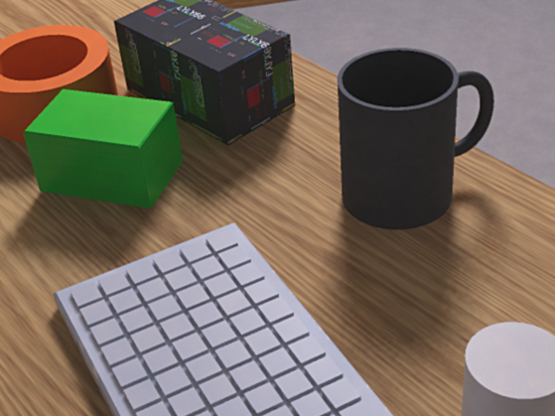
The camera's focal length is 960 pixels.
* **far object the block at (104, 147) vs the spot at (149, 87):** The spot at (149, 87).
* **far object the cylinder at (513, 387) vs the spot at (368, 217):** The spot at (368, 217).
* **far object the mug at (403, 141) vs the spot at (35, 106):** The spot at (35, 106).
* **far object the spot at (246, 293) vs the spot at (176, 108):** The spot at (176, 108).
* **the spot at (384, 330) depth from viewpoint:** 58.3 cm.
